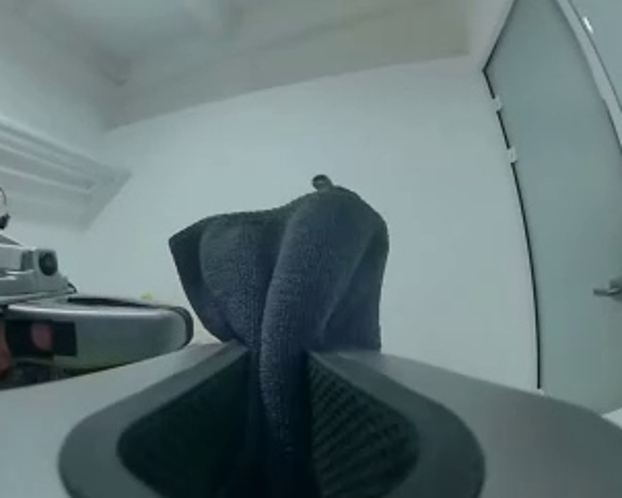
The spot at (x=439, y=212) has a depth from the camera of 174.6 cm.
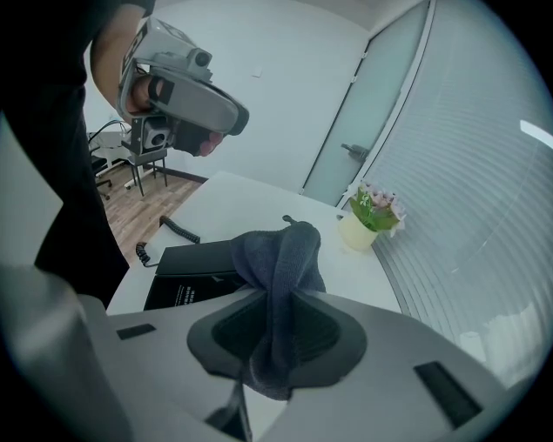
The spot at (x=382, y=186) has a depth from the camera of 45.4 cm.
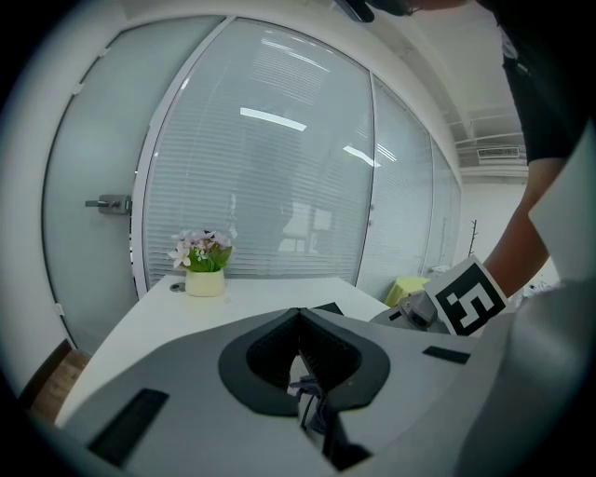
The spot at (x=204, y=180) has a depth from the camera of 44.4 cm.
